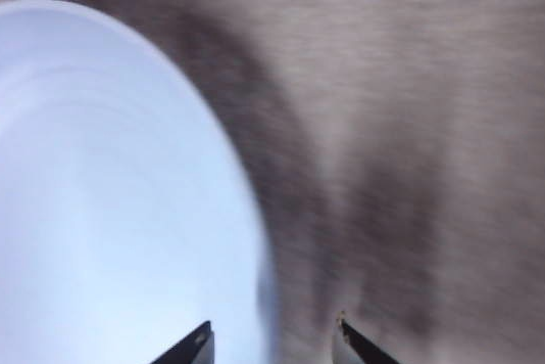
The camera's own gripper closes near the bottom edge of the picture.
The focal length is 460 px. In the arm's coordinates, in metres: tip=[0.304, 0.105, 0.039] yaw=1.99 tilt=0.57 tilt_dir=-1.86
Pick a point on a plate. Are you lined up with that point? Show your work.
Plate: at (104, 230)
Where the gripper would land: (320, 332)
Offset right in the image ≈ -0.088 m
Offset up in the image ≈ 0.034 m
Image right, in the arm's axes = (cos(yaw), sin(yaw)) = (cos(1.99), sin(1.99)) = (-0.407, 0.913)
Image up, in the arm's axes = (-sin(yaw), cos(yaw)) = (-0.913, -0.407)
Move = offset right × image right + offset up × image up = -0.088 × (-0.407, 0.913) + 0.034 × (-0.913, -0.407) = (0.005, -0.094) m
Target = tip + move = (0.304, 0.105) + (0.005, -0.094) = (0.309, 0.011) m
Length of the move = √(0.005² + (-0.094)²) = 0.094 m
Lined up (within 0.02 m)? 0.094 ≥ 0.02, so no
